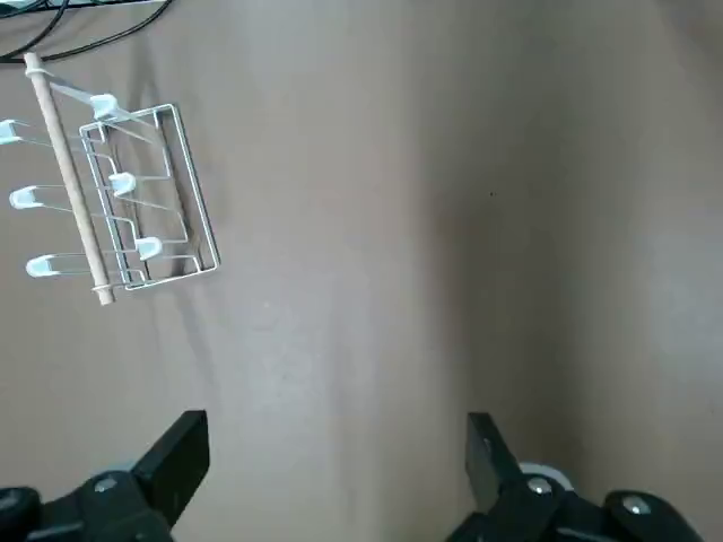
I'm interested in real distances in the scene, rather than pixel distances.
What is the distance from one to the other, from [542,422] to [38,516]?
65.4 cm

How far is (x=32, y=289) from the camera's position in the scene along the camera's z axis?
2.033ft

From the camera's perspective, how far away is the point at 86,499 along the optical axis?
0.303ft

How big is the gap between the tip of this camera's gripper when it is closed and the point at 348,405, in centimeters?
49.7

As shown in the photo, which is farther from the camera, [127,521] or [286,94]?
[286,94]

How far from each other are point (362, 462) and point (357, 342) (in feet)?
0.59

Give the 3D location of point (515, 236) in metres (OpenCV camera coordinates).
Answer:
(0.212, -0.057, 0.608)

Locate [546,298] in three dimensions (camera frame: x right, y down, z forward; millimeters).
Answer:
(258, 30, 617)

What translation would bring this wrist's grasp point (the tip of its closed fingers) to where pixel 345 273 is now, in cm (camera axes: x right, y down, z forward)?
(-1.7, -5.5, 45.9)

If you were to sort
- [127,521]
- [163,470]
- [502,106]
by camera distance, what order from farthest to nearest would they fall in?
[502,106]
[163,470]
[127,521]

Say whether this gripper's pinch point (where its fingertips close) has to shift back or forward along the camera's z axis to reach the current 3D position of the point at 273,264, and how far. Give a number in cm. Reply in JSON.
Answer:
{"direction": "forward", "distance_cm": 45.9}

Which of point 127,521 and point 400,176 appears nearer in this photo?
point 127,521

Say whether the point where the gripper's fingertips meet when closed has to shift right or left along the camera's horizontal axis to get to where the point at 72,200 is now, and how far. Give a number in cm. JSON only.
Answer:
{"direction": "left", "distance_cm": 27.5}

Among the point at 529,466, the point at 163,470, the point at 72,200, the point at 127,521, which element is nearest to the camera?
the point at 127,521

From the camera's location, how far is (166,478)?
0.11m

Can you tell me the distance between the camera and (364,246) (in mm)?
611

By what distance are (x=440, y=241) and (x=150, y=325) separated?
428 millimetres

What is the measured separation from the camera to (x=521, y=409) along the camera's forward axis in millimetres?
633

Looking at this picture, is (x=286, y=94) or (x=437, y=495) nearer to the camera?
(x=286, y=94)

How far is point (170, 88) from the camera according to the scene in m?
0.59

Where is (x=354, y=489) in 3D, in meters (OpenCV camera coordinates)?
(-0.014, 0.315, 0.646)

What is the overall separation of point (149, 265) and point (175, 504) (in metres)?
0.56

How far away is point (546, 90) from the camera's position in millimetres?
589

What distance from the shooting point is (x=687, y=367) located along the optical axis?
625mm

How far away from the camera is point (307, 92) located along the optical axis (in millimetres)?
591

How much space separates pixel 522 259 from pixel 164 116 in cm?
53.1

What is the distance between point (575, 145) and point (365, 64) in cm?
30.6
